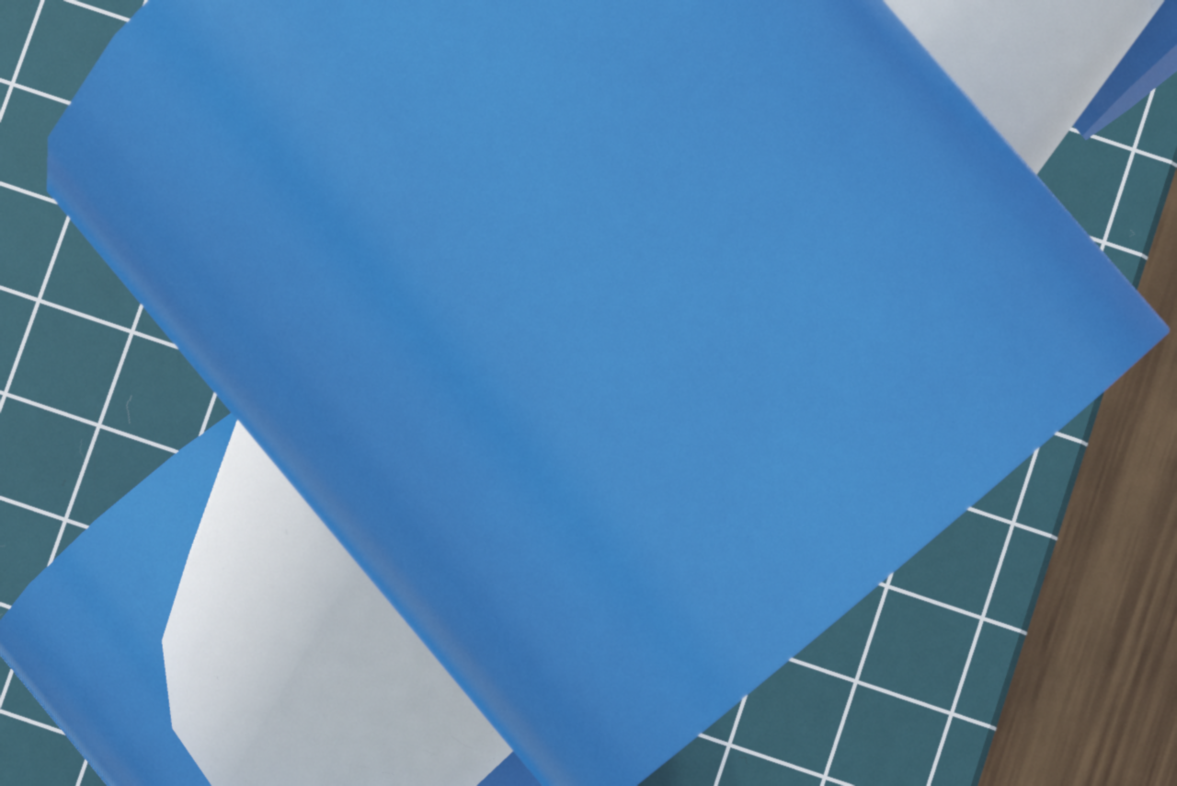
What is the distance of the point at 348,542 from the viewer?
0.40m

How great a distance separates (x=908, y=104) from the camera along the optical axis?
375 millimetres

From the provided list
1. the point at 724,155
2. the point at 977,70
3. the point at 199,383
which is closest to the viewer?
the point at 724,155

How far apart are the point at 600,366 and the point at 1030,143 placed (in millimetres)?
95

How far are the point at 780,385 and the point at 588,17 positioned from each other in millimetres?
46

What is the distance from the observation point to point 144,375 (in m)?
0.87

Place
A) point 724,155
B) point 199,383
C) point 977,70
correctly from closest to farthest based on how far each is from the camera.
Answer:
point 724,155
point 977,70
point 199,383

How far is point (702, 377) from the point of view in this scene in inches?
13.99

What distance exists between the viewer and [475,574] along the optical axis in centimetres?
37.2

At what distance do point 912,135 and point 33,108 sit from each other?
54.2 cm

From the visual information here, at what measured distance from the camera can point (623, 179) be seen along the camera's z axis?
358mm

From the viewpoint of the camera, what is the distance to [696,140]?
0.36 metres

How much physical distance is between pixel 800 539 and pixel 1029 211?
0.172 feet

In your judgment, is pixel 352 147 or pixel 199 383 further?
pixel 199 383

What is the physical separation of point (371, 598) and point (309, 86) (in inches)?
4.37

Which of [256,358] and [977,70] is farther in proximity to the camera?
[977,70]

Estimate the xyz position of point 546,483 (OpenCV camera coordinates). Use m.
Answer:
(-0.005, 0.010, 0.361)

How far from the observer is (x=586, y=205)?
35.7 cm

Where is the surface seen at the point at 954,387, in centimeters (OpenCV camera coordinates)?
(4.0, -0.1, 35.8)

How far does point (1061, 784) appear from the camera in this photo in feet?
5.28

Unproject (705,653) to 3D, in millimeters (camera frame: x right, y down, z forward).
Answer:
(13, 29, 358)

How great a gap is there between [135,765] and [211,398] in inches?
9.02
